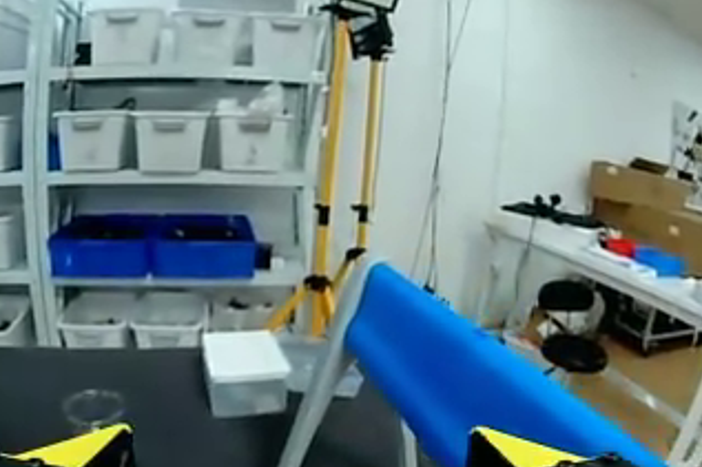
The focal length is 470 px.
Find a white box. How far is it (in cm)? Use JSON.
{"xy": [246, 370], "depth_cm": 58.2}
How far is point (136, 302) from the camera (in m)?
2.09
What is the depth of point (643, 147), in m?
2.94
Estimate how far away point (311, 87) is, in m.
2.10
